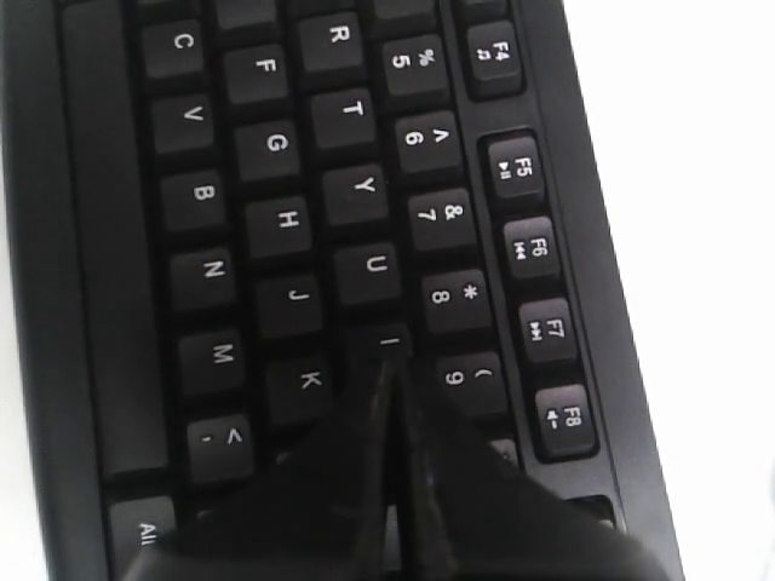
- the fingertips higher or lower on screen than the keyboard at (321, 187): lower
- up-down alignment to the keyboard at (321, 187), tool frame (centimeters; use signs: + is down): -4.2
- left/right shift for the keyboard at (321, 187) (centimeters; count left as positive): +1.7
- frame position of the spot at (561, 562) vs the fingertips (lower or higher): lower
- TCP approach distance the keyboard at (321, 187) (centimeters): 3.8
